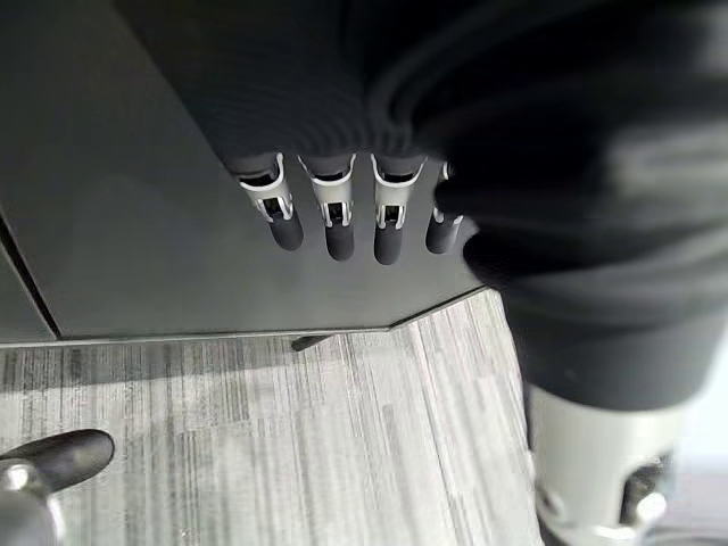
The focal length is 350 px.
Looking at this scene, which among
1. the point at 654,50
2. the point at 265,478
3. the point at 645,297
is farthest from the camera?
the point at 265,478

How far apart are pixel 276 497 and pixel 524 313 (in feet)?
2.118

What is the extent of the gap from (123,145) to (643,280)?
200 mm

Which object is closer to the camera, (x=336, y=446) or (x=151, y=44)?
(x=151, y=44)

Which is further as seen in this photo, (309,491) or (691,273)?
(309,491)

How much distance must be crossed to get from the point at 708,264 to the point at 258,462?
652mm

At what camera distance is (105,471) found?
483mm

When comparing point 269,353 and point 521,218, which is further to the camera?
point 269,353

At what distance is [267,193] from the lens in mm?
133

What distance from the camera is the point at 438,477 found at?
0.809 meters

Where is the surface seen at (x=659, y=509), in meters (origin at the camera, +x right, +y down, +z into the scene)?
(0.071, 0.053, 0.088)

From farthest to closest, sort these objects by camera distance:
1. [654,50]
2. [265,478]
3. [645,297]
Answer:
[265,478] > [645,297] > [654,50]

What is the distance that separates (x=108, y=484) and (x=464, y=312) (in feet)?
2.656

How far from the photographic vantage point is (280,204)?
5.59 inches

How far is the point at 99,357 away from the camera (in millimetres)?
507

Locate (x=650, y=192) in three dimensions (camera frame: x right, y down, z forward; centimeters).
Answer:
(4.2, -1.6, 5.4)

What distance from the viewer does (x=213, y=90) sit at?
6.7cm

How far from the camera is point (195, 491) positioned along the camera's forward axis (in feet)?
1.759

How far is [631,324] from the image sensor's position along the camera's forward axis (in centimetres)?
6.9

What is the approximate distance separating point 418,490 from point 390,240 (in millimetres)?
748

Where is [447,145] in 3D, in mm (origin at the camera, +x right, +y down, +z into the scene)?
(14, -28, 67)

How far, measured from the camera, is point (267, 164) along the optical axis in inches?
4.50

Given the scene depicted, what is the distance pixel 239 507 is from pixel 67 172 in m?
0.557
